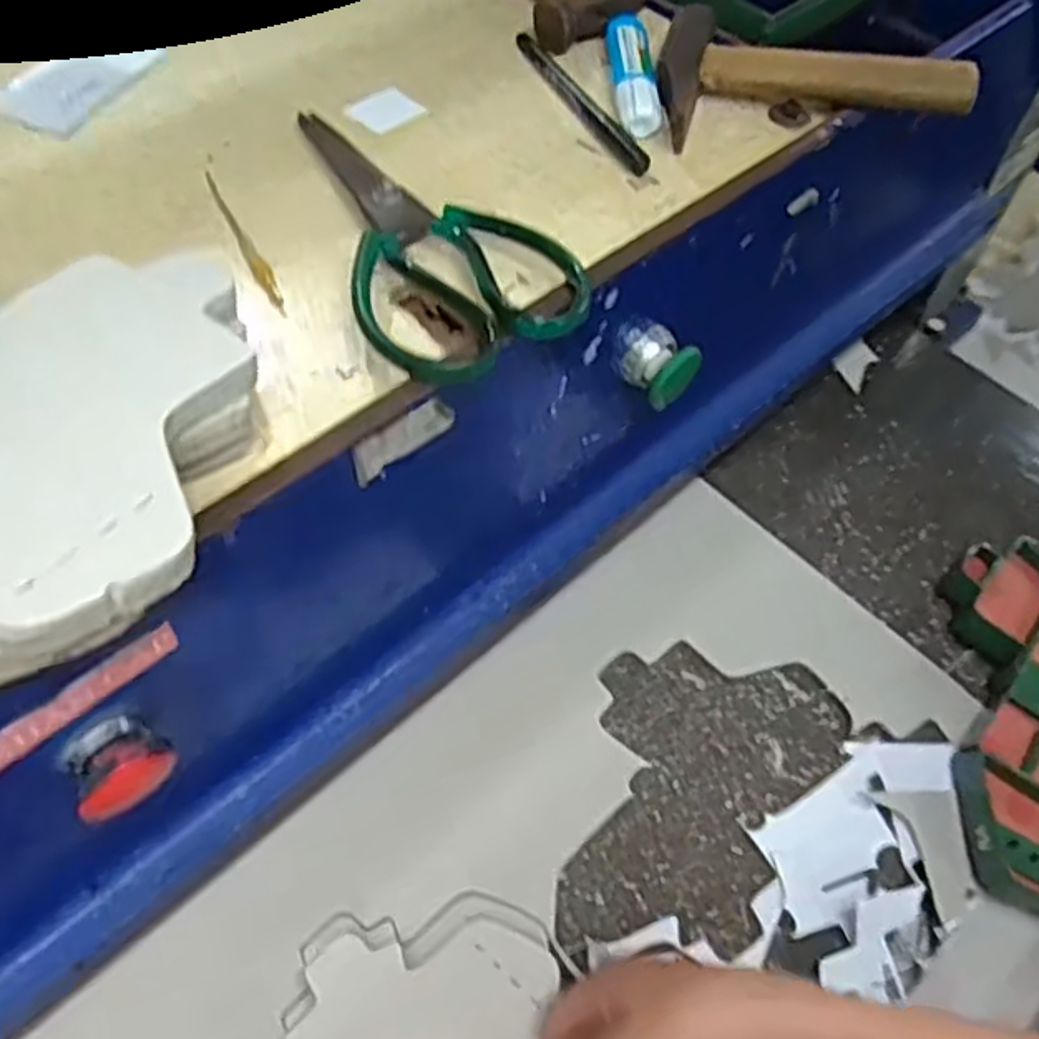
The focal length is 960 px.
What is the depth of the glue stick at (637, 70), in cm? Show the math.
Edges: (619, 14), (644, 140)
Real span parallel to the image plane ≈ 7.2 cm
Apparent span = √((644 - 619)² + (140 - 14)²) = 128 px
Depth = focal length × real span / apparent span = 960 × 7.2 / 128 = 54.0 cm
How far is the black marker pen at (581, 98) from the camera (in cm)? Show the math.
Edges: (517, 36), (647, 172)
Real span parallel to the image plane ≈ 10.4 cm
Apparent span = √((647 - 517)² + (172 - 36)²) = 188 px
Depth = focal length × real span / apparent span = 960 × 10.4 / 188 = 53.1 cm
